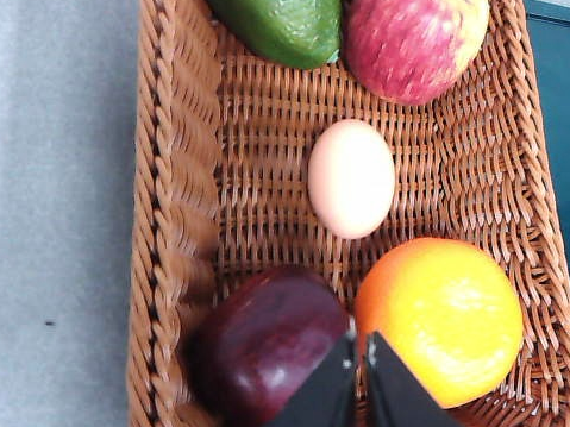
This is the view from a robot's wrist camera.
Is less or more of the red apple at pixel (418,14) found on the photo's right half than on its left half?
more

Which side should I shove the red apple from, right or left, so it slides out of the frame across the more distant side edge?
right

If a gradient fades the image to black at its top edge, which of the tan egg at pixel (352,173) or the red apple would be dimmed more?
the red apple

